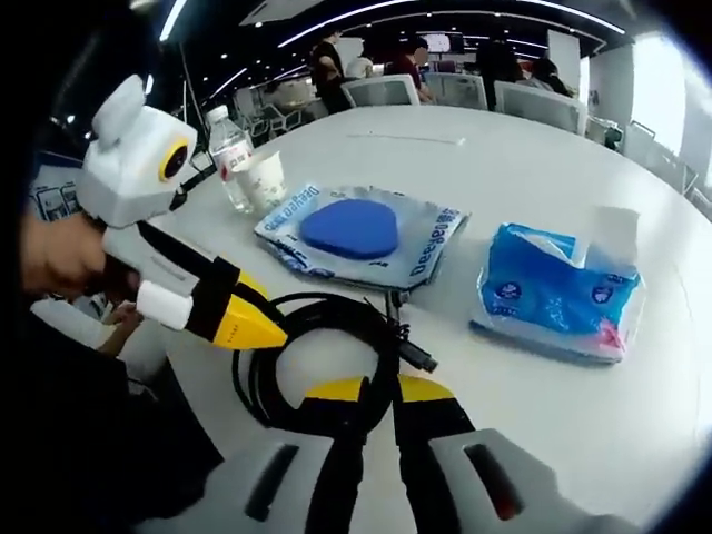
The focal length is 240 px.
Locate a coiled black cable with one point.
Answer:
(323, 357)

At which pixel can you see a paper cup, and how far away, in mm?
(265, 178), 262 mm

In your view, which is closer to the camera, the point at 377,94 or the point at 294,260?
the point at 294,260

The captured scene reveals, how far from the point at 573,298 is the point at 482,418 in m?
0.104

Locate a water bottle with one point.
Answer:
[230, 151]

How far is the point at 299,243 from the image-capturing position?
0.816 feet

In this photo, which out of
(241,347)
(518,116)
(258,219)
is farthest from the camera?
(518,116)

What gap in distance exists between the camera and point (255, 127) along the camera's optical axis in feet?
10.713

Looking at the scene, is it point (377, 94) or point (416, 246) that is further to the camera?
point (377, 94)

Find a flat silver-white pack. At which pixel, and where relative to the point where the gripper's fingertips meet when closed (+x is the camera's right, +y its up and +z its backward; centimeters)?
[362,236], offset (-2.4, 9.0, -10.4)

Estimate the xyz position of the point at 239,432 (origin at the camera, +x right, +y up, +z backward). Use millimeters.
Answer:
(-102, -121, -124)

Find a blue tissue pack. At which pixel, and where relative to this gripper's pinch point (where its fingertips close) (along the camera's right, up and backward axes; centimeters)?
(557, 295), offset (11.6, 3.9, 0.0)

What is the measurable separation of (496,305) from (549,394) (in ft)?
0.264

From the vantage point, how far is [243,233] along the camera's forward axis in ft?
1.004

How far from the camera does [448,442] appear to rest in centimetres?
5.4

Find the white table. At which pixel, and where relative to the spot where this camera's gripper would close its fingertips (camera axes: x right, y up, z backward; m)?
(535, 145), offset (0.416, 0.392, -0.324)

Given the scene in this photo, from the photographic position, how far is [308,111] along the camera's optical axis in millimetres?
3191

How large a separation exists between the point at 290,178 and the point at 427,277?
366 millimetres

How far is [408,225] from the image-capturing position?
0.768 feet

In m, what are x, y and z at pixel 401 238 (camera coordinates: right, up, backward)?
(0.025, 0.032, -0.225)

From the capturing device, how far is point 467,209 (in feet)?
0.870

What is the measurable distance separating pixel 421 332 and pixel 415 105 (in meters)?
1.202

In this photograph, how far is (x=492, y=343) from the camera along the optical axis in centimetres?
15.2
